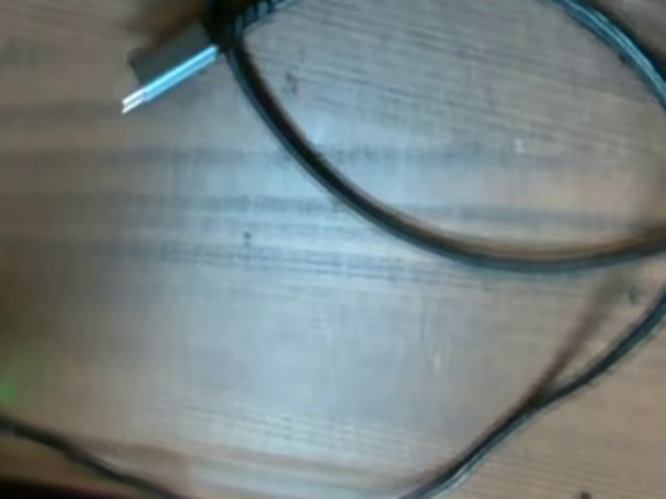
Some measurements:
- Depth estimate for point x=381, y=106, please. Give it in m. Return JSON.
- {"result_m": 0.19}
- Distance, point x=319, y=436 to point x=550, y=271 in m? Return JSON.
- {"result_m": 0.11}
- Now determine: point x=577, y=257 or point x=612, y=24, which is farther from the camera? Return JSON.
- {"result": "point x=577, y=257"}
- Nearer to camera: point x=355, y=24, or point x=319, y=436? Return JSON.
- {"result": "point x=355, y=24"}
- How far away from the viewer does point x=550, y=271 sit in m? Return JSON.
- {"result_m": 0.22}
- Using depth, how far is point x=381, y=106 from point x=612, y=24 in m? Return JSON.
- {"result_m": 0.06}
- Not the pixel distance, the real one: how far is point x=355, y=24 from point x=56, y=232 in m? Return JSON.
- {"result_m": 0.11}
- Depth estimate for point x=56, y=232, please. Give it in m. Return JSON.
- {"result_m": 0.23}
